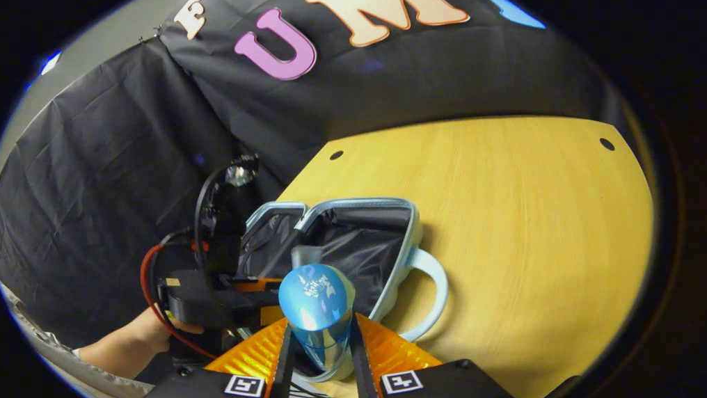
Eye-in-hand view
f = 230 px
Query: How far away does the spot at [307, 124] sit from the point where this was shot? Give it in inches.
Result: 31.5
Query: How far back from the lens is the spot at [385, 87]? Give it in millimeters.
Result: 601
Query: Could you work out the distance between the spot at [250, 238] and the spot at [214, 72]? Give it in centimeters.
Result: 82.0
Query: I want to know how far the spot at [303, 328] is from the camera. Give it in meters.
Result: 0.077
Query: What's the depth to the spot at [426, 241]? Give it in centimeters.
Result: 35.9
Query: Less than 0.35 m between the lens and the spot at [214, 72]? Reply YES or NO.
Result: NO.
